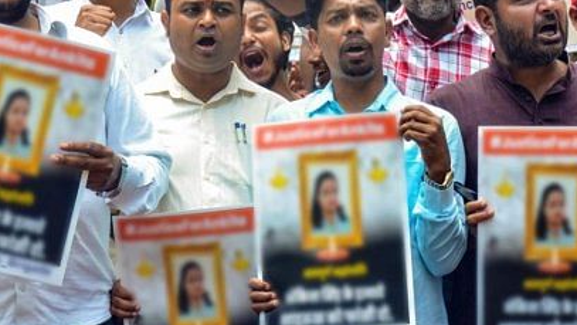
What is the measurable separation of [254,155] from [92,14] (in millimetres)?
1291

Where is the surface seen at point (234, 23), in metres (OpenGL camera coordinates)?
(-0.19, 0.49, -5.71)

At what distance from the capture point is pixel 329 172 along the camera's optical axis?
5.10 meters

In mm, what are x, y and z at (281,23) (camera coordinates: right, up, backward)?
(-34, 664, -7680)

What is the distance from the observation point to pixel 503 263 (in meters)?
5.12

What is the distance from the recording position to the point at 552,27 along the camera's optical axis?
5490mm

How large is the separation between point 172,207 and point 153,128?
0.91 feet

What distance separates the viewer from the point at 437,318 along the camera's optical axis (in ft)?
17.3

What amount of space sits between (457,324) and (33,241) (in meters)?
1.46

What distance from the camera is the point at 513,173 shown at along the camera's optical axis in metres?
5.12

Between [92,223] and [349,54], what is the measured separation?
1029mm

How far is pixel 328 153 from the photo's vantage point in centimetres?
509

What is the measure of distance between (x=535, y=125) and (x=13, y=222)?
1734 millimetres

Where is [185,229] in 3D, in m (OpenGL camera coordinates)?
(-0.34, -0.22, -5.24)

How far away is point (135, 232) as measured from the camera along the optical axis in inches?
207

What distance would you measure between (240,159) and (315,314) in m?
0.70

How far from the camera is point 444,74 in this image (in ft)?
20.9

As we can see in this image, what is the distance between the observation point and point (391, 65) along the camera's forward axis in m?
6.38
